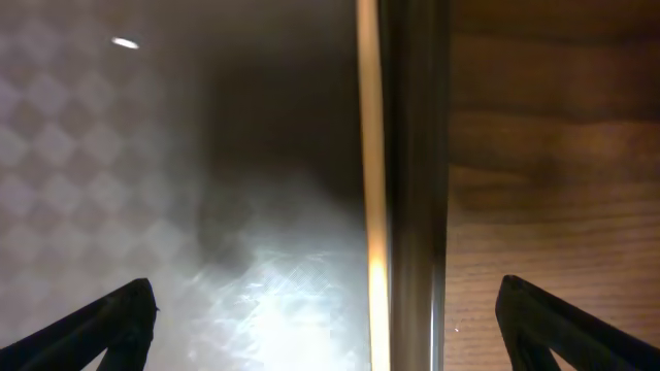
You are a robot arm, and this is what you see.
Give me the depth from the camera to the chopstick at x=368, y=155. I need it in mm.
roughly 116 mm
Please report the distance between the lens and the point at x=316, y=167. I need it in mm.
roughly 119 mm
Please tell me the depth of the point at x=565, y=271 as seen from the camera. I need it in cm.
roughly 12.5 cm
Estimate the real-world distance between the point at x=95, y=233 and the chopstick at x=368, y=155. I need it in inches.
roughly 4.1 in
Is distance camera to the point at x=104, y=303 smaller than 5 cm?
no
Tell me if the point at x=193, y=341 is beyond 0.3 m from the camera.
no
